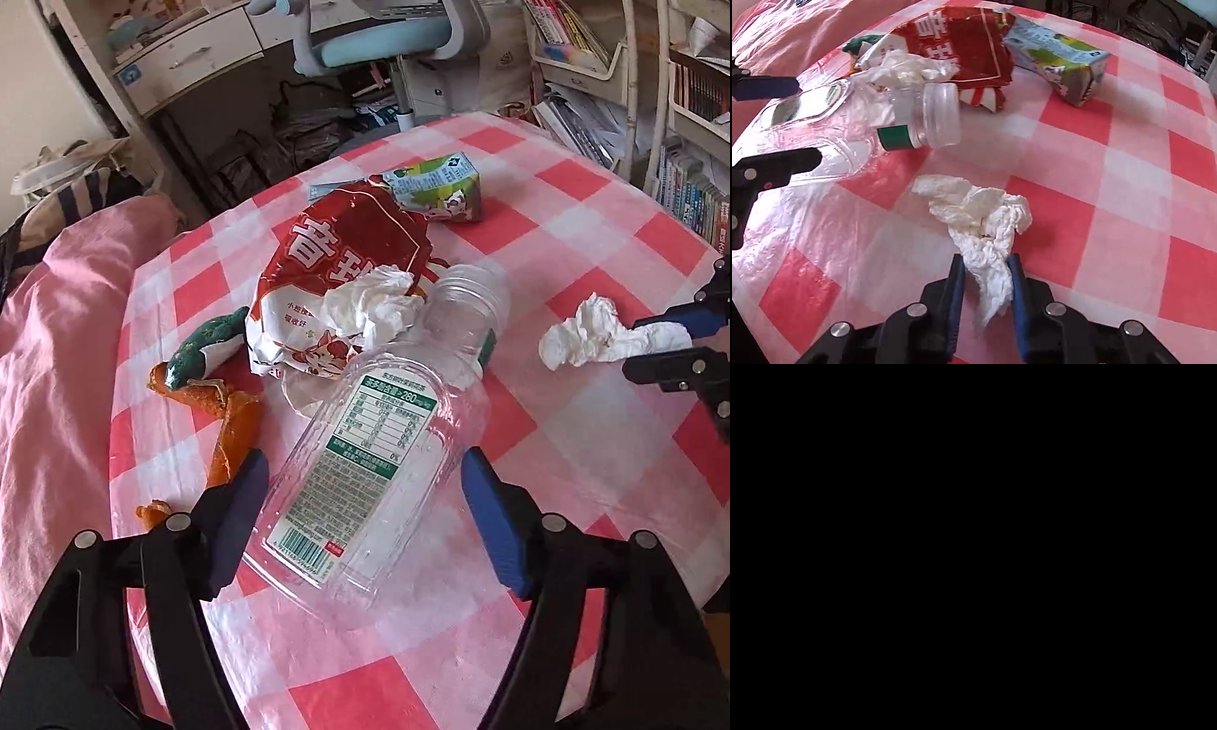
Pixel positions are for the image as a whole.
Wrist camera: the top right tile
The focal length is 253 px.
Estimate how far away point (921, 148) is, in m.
0.173
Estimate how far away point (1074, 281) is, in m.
0.125
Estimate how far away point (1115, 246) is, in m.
0.133
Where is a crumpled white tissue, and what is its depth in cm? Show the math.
Pixel: (982, 221)
Endpoints: (957, 248), (1029, 210)
Apparent span = sqrt((1029 - 957)^2 + (248 - 210)^2) = 81 px
Actual span: about 4.3 cm
Distance from the camera = focal length * actual span / apparent span = 253 * 4.3 / 81 = 13.4 cm
